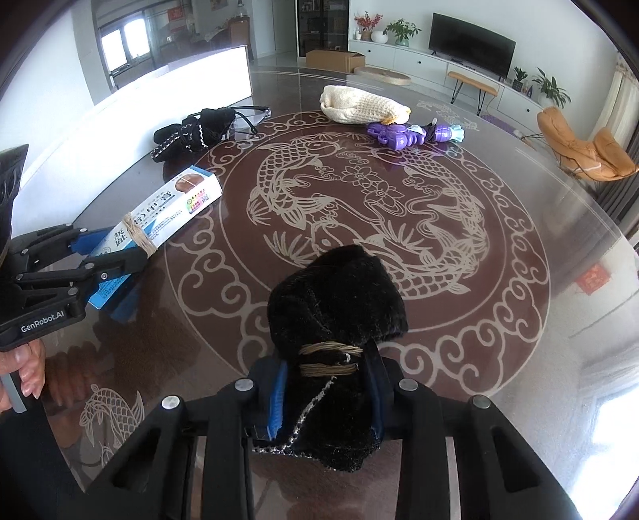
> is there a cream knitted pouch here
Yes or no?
Yes.
